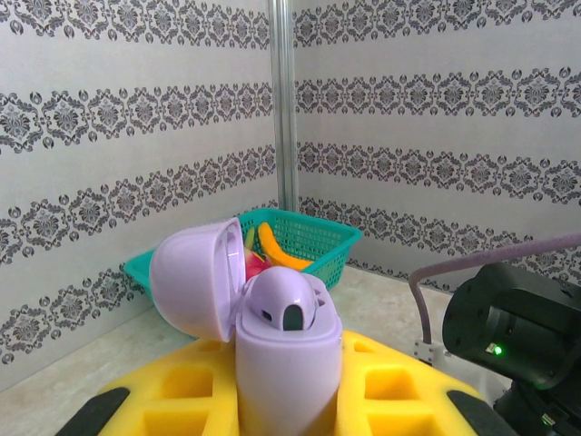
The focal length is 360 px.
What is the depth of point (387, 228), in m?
0.764
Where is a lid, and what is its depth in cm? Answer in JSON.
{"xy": [198, 268], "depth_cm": 7.1}
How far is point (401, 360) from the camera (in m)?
0.075
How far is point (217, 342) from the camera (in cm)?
8.4
